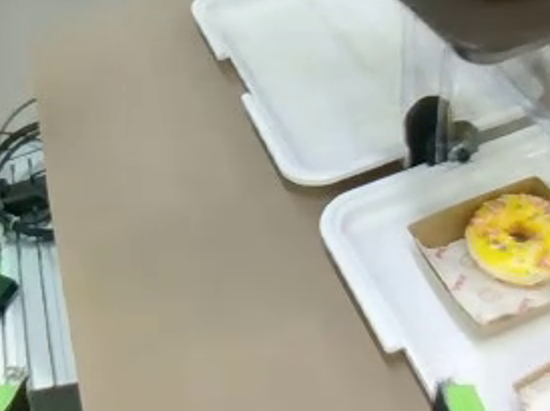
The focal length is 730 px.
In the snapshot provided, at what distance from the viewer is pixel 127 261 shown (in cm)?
71.3

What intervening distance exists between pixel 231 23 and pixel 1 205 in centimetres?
41.7

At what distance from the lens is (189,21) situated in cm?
103.0

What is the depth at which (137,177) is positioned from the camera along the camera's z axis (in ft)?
2.638

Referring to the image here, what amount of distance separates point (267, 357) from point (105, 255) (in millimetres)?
217

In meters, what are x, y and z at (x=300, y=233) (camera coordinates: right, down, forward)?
(0.025, 0.027, 0.705)

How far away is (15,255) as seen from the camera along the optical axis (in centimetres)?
94.9

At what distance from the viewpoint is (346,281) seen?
655 millimetres

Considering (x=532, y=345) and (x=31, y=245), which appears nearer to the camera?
(x=532, y=345)

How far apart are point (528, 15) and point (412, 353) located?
0.889ft

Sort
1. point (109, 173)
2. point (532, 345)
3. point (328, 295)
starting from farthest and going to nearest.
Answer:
point (109, 173) > point (328, 295) > point (532, 345)

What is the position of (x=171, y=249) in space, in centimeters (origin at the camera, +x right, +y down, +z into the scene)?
(-10.2, 4.4, 71.6)

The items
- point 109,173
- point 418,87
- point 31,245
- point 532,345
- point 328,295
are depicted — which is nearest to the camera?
point 532,345

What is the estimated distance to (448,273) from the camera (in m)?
0.627

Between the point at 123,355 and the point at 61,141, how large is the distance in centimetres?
34.7

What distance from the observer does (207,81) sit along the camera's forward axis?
91.3 centimetres

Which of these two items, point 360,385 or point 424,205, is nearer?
point 360,385

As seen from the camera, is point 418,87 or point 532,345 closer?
point 532,345

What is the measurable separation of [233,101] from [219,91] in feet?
0.108

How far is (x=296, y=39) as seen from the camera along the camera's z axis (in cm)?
93.6

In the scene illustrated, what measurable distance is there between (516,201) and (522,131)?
0.121 m

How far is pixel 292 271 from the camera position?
2.213 ft

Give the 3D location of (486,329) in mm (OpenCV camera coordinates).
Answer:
(173, 100, 567)
